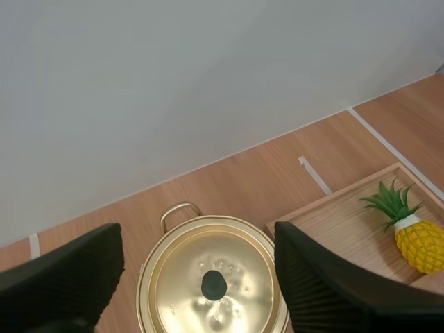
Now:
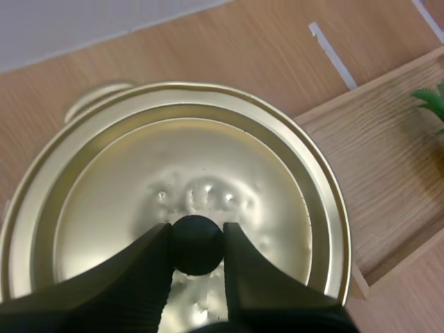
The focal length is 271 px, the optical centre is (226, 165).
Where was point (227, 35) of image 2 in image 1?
[246, 168]
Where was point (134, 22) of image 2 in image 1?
[194, 166]
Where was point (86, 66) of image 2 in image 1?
[168, 191]
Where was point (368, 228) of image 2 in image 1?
hidden
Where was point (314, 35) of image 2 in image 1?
[302, 164]
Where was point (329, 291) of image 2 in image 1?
[284, 310]
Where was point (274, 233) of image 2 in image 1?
[254, 276]
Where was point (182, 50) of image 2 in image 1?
[219, 179]
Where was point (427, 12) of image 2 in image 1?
[385, 141]
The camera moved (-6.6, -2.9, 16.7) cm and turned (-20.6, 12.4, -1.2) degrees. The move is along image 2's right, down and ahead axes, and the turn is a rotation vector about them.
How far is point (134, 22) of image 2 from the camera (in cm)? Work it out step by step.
Same point in image 1: (194, 166)
Lens distortion: small
Corrected for the turn = (194, 166) rotated by (20.6, -12.4, 1.2) degrees = (128, 60)
Disparity in y = 60 - 22 = 38 px
Pixels from centre = 60 - 165 = -105 px
Depth = (focal length × move down - pixels from centre × move ahead) / disparity = (271 × (-2.9) - (-105) × 16.7) / 38 = (-785.9 - (-1753.5)) / 38 = 967.6 / 38 = 25.5 cm
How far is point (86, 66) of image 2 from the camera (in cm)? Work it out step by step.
Same point in image 1: (168, 191)
Lens distortion: small
Corrected for the turn = (168, 191) rotated by (20.6, -12.4, 1.2) degrees = (99, 87)
Disparity in y = 87 - 66 = 21 px
Pixels from centre = 87 - 165 = -78 px
Depth = (focal length × move down - pixels from centre × move ahead) / disparity = (271 × (-2.9) - (-78) × 16.7) / 21 = (-785.9 - (-1302.6)) / 21 = 516.7 / 21 = 24.6 cm
